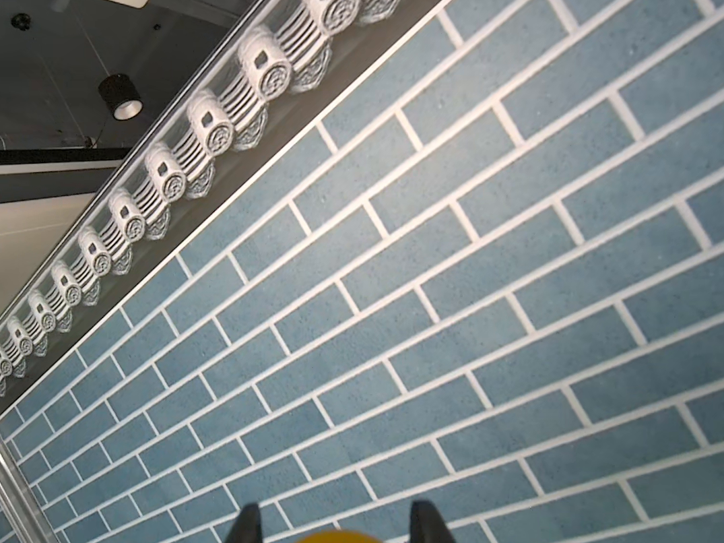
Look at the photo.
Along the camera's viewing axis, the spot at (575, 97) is 33.0 centimetres out.
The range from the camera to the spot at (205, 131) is 44.1 centimetres.
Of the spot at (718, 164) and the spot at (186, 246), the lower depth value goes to the spot at (718, 164).
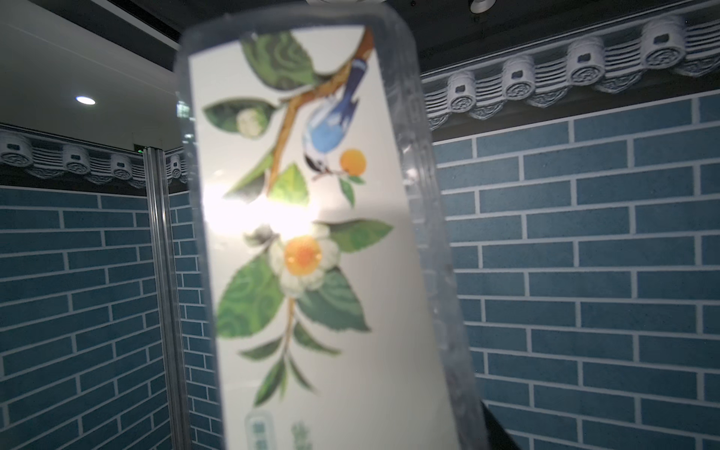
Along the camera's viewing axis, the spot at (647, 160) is 33.1 centimetres out.
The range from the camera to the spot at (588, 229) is 35.7 centimetres.
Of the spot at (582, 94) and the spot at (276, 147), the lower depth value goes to the spot at (276, 147).
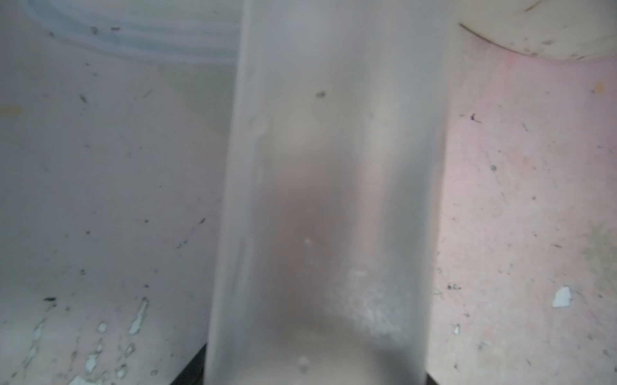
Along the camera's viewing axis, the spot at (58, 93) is 9.9 centimetres out.
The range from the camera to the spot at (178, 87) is 10.3 centimetres.
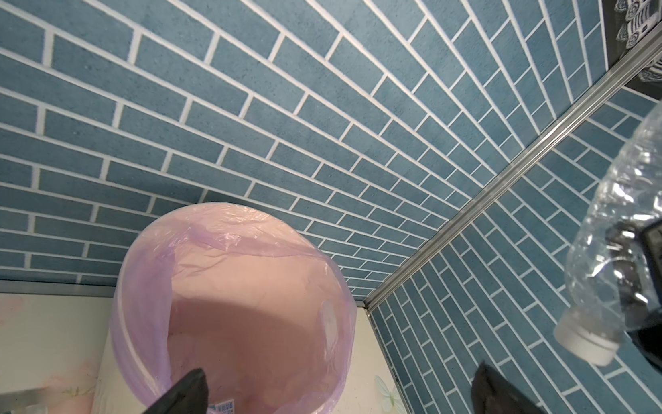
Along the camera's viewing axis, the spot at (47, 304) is 43.3 centimetres out.
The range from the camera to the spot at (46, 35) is 28.2 centimetres.
